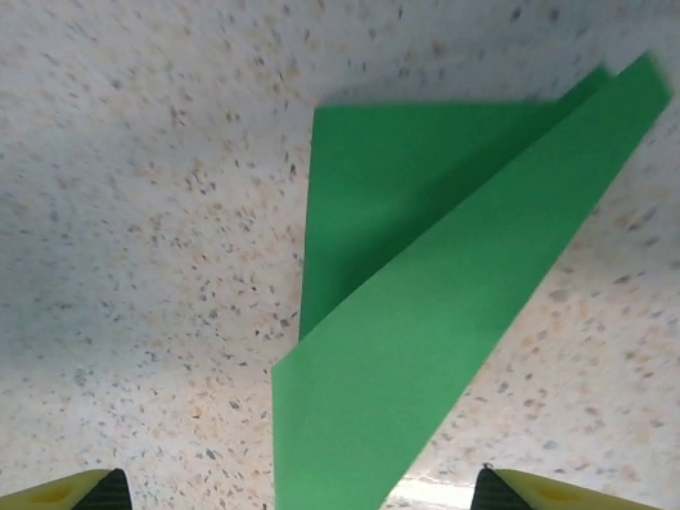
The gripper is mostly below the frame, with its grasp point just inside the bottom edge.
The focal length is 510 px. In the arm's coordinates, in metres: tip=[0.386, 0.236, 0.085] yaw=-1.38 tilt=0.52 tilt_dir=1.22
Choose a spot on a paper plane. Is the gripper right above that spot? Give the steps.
Paper plane: pixel (420, 342)
Spot straight below the gripper: (382, 401)
Error right in the picture: about 0.009 m
Error up in the picture: about 0.018 m
Picture right, in the arm's axes = (cos(yaw), sin(yaw)) = (cos(-1.38), sin(-1.38)) = (0.190, -0.982)
Picture up, in the arm's axes = (-sin(yaw), cos(yaw)) = (0.982, 0.190)
Move = error right * picture right + error up * picture up = 0.009 * (0.190, -0.982) + 0.018 * (0.982, 0.190) = (0.019, -0.005) m
Goal = tip + move = (0.386, 0.236) + (0.019, -0.005) = (0.405, 0.231) m
Distance to move = sqrt(0.019^2 + (-0.005)^2) = 0.01965 m
Lined up (within 0.02 m)? 0.01965 < 0.02, so yes
